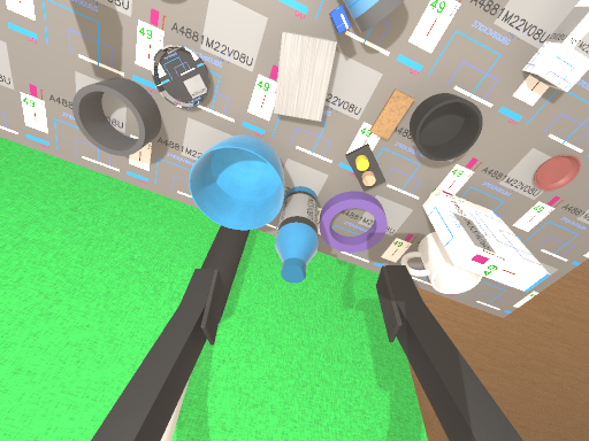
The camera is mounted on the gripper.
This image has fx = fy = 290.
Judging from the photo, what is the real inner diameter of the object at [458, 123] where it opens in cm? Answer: about 6.9 cm
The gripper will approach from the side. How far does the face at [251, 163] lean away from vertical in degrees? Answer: about 90°
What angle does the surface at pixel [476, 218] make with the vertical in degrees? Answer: about 0°
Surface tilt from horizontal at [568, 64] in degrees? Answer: about 0°
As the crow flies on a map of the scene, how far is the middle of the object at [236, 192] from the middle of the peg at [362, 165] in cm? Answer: about 17.4 cm
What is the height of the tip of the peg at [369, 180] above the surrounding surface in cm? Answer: about 1.5 cm
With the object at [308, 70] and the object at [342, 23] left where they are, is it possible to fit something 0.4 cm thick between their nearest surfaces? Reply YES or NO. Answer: YES
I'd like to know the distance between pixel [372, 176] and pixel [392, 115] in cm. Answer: about 8.4 cm
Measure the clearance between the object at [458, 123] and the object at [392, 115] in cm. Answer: about 1.0 cm
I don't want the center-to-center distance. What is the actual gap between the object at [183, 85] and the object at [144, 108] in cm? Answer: about 2.0 cm
